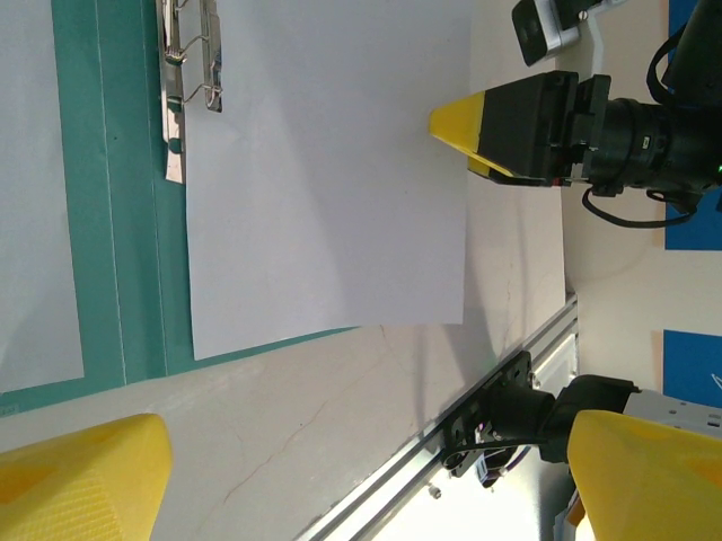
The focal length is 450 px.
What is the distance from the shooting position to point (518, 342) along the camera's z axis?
580mm

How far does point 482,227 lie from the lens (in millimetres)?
493

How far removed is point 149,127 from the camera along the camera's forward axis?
22.8cm

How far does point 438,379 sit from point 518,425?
0.12m

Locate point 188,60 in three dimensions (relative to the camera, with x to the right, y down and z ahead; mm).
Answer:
(-94, -114, 240)

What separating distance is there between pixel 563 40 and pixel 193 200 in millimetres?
251

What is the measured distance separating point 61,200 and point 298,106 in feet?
0.51

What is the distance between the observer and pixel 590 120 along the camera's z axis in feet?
0.84

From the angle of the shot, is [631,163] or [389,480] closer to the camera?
[631,163]

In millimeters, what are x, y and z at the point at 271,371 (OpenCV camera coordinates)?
(-60, 67, 294)

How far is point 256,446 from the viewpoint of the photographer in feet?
0.95

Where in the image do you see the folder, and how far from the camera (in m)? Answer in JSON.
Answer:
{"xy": [113, 227], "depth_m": 0.218}

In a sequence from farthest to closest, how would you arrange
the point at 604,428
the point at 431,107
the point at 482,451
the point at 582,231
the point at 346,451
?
the point at 582,231 → the point at 482,451 → the point at 431,107 → the point at 346,451 → the point at 604,428

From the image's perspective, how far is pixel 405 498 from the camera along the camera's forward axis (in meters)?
0.41

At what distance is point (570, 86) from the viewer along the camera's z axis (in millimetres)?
256

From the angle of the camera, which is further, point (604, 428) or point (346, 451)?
point (346, 451)

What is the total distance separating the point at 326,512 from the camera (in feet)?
1.11

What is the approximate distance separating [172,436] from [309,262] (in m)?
0.14
